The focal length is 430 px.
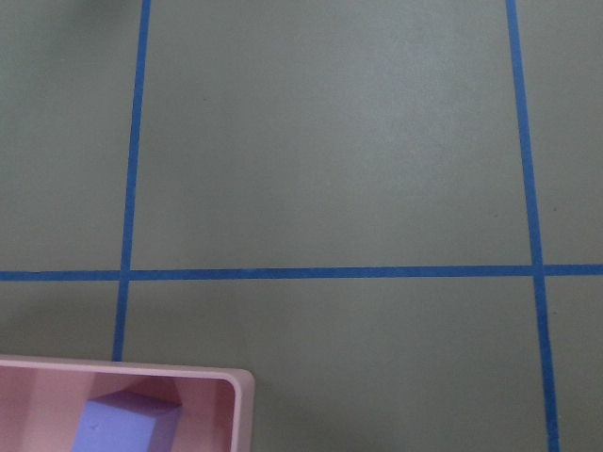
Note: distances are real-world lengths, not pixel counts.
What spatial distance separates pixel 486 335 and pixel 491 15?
329 mm

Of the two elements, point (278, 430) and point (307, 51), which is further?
point (307, 51)

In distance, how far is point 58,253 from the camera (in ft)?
1.45

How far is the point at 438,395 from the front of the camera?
38.7 centimetres

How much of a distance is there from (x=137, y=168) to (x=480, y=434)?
41.5 centimetres

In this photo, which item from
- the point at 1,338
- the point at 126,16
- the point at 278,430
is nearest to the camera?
the point at 278,430

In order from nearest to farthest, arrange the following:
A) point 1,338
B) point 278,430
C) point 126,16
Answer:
point 278,430
point 1,338
point 126,16

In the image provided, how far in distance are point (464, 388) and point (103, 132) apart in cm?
44.2

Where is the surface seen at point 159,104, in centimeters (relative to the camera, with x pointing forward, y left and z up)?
(46.7, 15.3, 13.0)

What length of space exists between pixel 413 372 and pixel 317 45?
1.129 feet

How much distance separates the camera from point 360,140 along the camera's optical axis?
44.0cm

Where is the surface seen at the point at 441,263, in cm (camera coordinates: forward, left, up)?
(41.0, -13.2, -3.7)

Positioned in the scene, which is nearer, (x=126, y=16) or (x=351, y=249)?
(x=351, y=249)

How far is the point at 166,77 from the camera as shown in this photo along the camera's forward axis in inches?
18.64

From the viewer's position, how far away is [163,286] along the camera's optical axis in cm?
42.7

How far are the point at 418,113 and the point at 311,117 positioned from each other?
0.11m

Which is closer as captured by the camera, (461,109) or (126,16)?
(461,109)

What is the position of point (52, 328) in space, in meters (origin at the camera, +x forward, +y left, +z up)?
(0.428, 0.246, -0.103)

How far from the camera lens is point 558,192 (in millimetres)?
414

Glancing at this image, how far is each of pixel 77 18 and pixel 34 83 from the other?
0.297 feet

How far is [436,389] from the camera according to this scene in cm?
38.8

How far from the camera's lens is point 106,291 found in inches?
16.96

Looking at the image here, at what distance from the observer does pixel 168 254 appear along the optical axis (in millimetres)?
433
